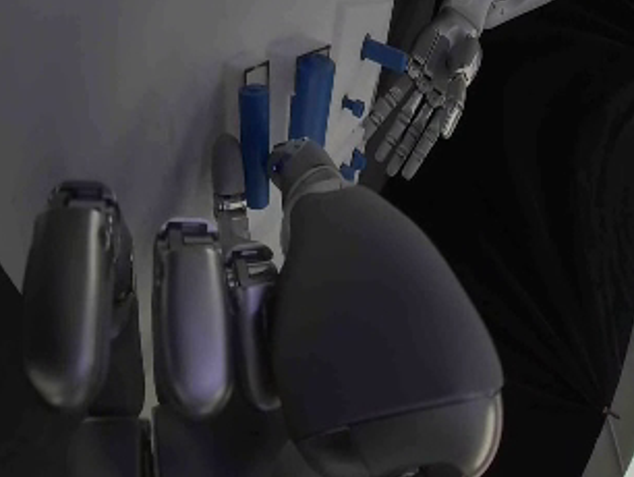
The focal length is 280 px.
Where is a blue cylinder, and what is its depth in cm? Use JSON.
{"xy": [315, 73], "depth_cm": 17.2}
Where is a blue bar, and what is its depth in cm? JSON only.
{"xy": [394, 61], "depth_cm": 25.5}
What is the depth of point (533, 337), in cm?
61.5
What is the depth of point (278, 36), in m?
0.161
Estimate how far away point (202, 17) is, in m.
0.112
